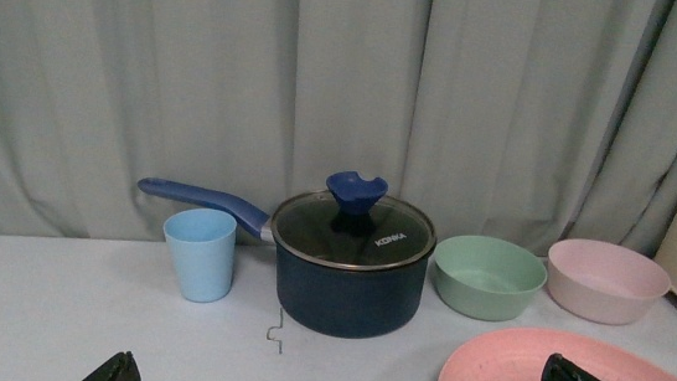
> What would the blue cup measure tip to tip in cm?
about 10.4 cm
> Can you estimate how wide the blue cup actually is in cm?
about 6.5 cm
> What's the camera depth reading for the blue cup in cm?
about 56.3 cm
> Please compute the straight-line distance between the blue cup at (203, 227) and the green bowl at (490, 277). Use cm.
about 34.9 cm
> Depth reading at the saucepan in cm?
about 46.7 cm
